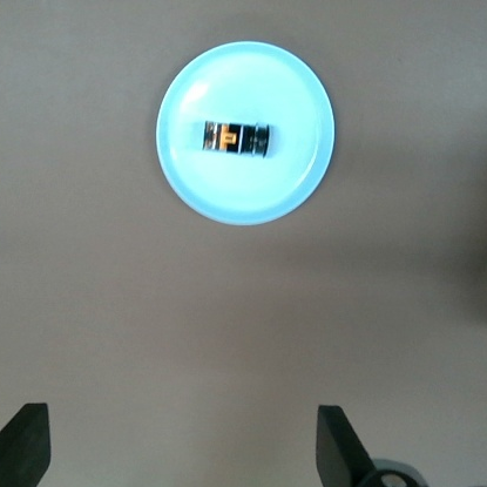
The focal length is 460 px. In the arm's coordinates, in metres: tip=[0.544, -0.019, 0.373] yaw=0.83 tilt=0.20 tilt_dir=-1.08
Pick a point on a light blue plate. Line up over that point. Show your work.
Light blue plate: at (252, 83)
Going straight down, the gripper lands at: (223, 223)
Offset right in the picture ≈ 0.033 m
Offset up in the picture ≈ 0.149 m
Picture right, in the arm's axes = (cos(yaw), sin(yaw)) = (cos(0.83), sin(0.83)) = (0.675, 0.738)
Picture up, in the arm's axes = (-sin(yaw), cos(yaw)) = (-0.738, 0.675)
Move = offset right · picture right + offset up · picture up = 0.033 · (0.675, 0.738) + 0.149 · (-0.738, 0.675) = (-0.088, 0.125) m
Goal = tip + move = (0.544, -0.019) + (-0.088, 0.125) = (0.456, 0.106) m
Length of the move = √((-0.088)² + 0.125²) = 0.153 m
Lined up to begin with (within 0.02 m)? 0.153 ≥ 0.02, so no
